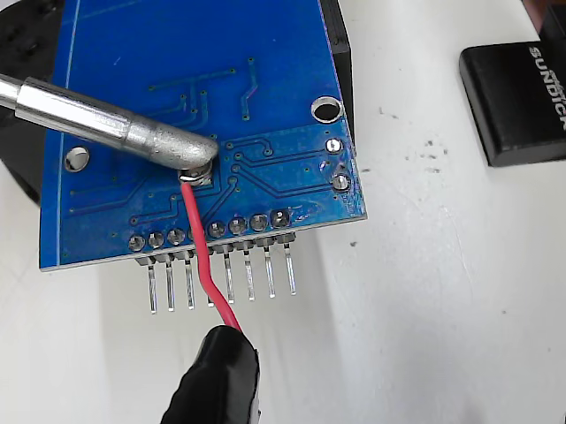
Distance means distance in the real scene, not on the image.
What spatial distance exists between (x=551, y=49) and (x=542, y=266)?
0.318 feet

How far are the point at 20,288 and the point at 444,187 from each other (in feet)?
0.58

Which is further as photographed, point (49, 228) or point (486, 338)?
point (486, 338)

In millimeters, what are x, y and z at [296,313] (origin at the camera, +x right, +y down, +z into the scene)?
(-1, 35, 213)

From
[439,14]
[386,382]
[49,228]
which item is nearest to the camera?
[49,228]

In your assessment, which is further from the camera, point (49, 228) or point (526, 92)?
point (526, 92)

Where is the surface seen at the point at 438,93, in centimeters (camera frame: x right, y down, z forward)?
(5.8, -5.1, 24.7)

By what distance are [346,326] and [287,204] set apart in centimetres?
7.4

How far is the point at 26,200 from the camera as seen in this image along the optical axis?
247 millimetres

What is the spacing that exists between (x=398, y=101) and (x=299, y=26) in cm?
8.3

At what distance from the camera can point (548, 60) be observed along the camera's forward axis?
234 mm

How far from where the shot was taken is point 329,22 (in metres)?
0.18

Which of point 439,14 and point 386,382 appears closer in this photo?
point 386,382

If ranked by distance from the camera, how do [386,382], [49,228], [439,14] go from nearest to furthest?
1. [49,228]
2. [386,382]
3. [439,14]

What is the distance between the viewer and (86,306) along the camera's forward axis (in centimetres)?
22.1

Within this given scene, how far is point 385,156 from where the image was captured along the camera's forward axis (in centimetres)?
23.6

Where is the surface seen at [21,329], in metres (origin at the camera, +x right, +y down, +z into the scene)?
(-0.113, 0.047, 0.220)

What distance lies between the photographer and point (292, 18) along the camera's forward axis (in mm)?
176

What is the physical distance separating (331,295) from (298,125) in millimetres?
76

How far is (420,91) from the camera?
0.813 feet

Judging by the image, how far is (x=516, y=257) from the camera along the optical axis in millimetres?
213

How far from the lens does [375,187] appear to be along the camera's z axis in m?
0.23

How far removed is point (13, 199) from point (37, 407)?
0.317ft
